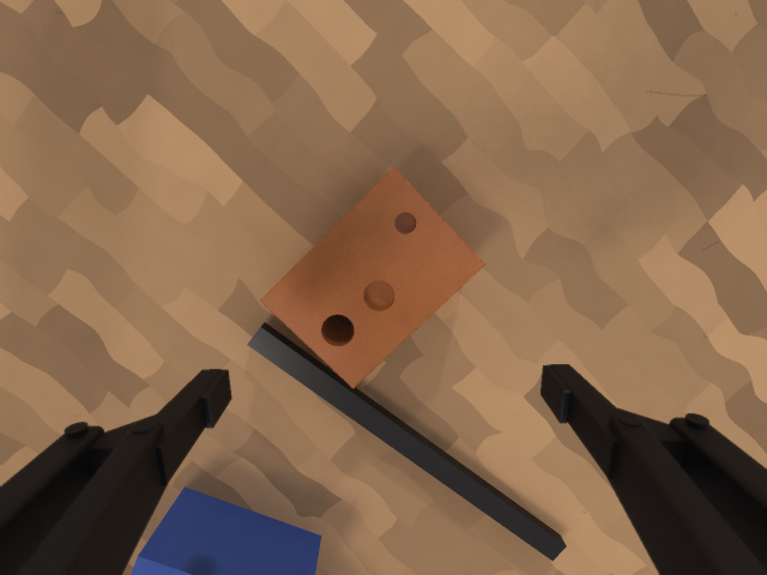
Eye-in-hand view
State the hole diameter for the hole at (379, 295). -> about 1.3cm
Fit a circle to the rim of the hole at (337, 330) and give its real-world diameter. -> about 1.3cm
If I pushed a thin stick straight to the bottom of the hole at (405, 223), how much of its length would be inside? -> about 0.5cm
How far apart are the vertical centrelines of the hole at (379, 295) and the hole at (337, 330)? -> about 2.2cm
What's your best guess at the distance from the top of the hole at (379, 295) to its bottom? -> about 0.3cm
